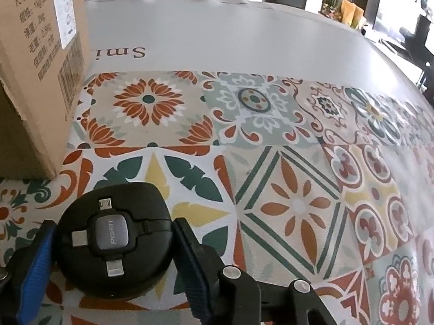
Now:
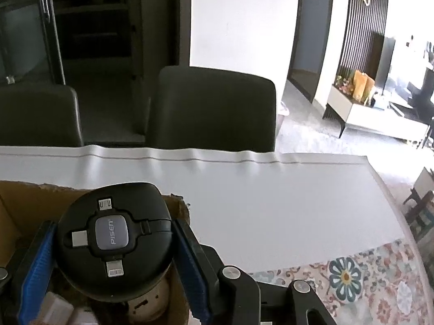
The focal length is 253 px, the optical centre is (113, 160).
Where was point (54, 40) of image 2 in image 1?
out of view
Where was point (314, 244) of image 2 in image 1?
[315, 68]
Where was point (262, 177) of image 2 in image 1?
[226, 13]
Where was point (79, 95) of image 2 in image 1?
hidden
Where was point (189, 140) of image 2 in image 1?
hidden
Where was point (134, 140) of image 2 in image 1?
hidden
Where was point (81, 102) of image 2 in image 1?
hidden
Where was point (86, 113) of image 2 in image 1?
hidden
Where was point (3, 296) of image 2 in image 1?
on the gripper
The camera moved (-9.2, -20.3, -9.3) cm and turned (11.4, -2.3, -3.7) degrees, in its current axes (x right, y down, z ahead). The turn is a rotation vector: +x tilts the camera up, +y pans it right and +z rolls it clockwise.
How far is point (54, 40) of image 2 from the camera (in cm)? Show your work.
In image 1: out of view, so can't triangulate
Depth by eye ≈ 129.3 cm
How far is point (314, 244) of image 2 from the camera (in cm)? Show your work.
In image 1: (315, 68)
Lens distortion: too large to triangulate
Depth by eye ≈ 32.1 cm
